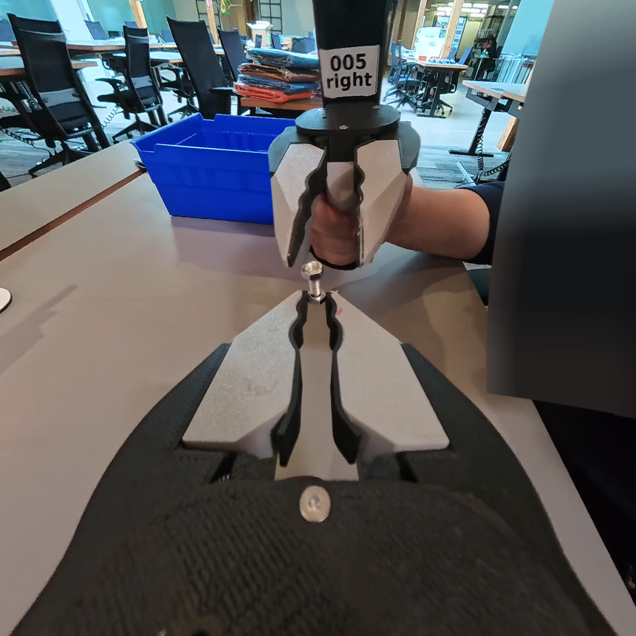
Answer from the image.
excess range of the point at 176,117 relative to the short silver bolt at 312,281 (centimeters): 386
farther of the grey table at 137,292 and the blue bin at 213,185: blue bin
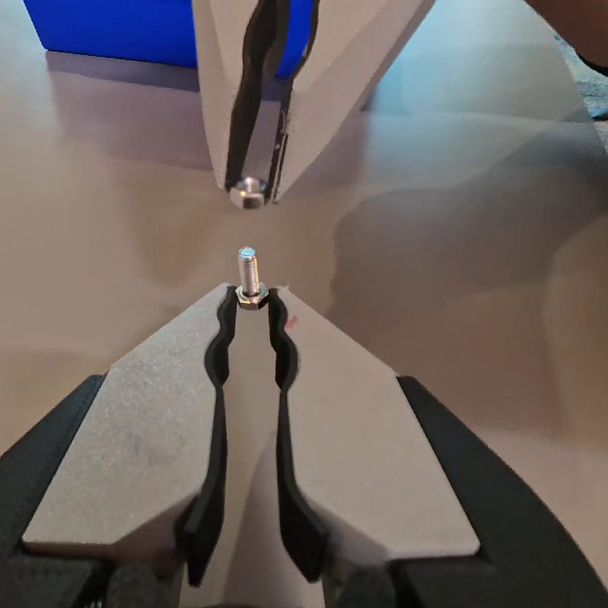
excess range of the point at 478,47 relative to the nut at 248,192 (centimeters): 32
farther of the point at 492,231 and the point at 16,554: point at 492,231
